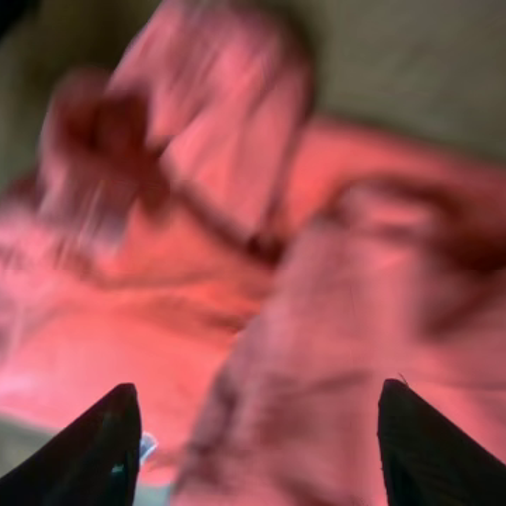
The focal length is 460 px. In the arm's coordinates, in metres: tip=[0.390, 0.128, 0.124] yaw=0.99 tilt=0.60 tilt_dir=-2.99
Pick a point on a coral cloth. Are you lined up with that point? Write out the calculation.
Coral cloth: pixel (471, 281)
Spot straight below the gripper: (352, 343)
Error right in the image ≈ 0.042 m
Error up in the image ≈ 0.024 m
Image right, in the arm's axes = (cos(yaw), sin(yaw)) = (cos(0.99), sin(0.99)) = (0.549, 0.836)
Image up, in the arm's axes = (-sin(yaw), cos(yaw)) = (-0.836, 0.549)
Move = error right × image right + error up × image up = 0.042 × (0.549, 0.836) + 0.024 × (-0.836, 0.549) = (0.003, 0.048) m
New position = tip + move = (0.390, 0.128) + (0.003, 0.048) = (0.393, 0.176) m
Distance to move = √(0.003² + 0.048²) = 0.048 m
Lined up (within 0.02 m)? 0.048 ≥ 0.02, so no
